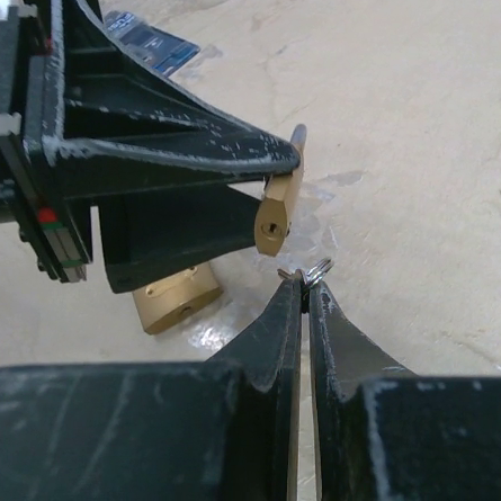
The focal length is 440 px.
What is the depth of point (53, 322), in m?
0.324
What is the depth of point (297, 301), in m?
0.122
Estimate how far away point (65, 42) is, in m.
0.161
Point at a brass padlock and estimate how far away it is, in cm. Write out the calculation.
Location: (171, 298)
Edges: (139, 314), (216, 282)
Apparent span = √((216 − 139)² + (314 − 282)²) = 83 px
Real span ≈ 5.5 cm
Distance from the camera = focal length × real span / apparent span = 440 × 5.5 / 83 = 29.2 cm
